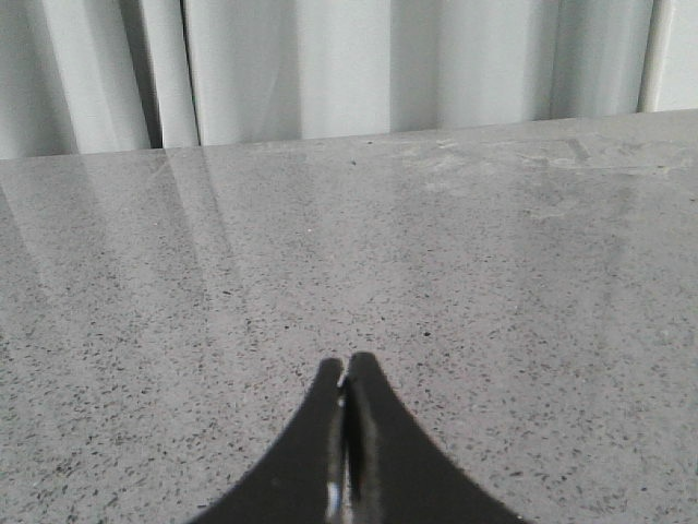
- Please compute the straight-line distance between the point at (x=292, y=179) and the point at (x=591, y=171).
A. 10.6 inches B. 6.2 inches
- A
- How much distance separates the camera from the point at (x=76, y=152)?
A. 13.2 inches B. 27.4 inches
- B
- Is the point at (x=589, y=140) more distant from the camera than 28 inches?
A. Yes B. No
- B
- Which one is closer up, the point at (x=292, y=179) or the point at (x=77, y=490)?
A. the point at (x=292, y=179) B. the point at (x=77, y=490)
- B
